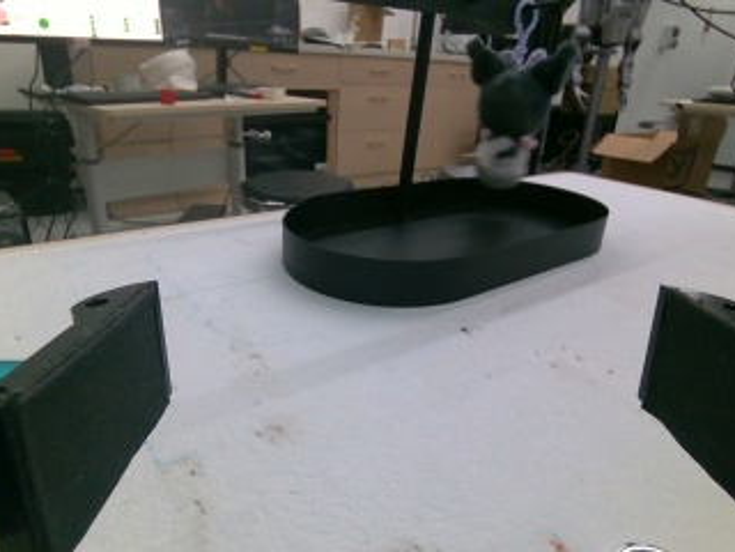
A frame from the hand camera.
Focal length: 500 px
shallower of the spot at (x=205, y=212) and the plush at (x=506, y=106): plush at (x=506, y=106)
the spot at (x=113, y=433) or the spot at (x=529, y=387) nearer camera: spot at (x=113, y=433)
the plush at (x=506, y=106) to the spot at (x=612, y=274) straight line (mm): 167
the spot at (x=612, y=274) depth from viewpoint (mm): 366
